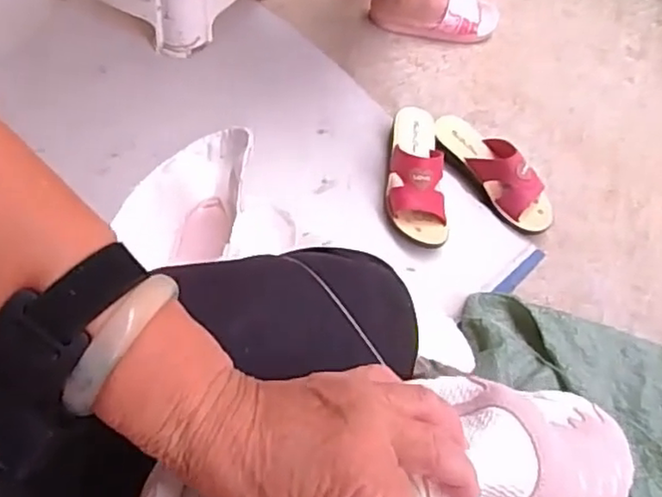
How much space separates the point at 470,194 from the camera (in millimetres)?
970

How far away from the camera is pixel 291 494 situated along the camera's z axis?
26.0 centimetres

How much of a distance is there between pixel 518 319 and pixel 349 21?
0.59 metres

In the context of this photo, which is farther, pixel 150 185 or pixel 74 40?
pixel 74 40

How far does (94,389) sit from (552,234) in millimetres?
838

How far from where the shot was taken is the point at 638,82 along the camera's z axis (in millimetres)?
1185

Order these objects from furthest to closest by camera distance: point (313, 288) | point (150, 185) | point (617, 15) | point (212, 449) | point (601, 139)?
point (617, 15)
point (601, 139)
point (150, 185)
point (313, 288)
point (212, 449)

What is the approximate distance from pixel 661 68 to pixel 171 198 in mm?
1026

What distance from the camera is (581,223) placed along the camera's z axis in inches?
39.31

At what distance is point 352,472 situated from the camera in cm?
26.1

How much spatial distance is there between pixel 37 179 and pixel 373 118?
0.79 m

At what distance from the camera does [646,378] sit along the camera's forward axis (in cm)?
87.8

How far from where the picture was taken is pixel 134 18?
98.8 centimetres

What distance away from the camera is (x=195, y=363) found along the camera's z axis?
10.84 inches

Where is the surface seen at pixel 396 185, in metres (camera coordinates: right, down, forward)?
(0.093, -0.089, 0.906)

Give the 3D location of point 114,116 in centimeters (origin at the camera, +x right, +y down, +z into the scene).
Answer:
(-32.8, -20.1, 96.4)

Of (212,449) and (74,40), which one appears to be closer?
(212,449)

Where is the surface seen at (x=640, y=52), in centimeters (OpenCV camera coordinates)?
(59.8, -38.0, 122.6)

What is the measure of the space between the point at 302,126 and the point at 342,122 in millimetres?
64

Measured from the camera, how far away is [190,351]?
27.7 cm

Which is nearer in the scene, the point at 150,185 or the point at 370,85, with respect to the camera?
the point at 150,185

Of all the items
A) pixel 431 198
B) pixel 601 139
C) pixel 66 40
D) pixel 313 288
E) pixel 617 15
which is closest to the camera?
pixel 313 288

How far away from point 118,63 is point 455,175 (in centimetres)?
55.2
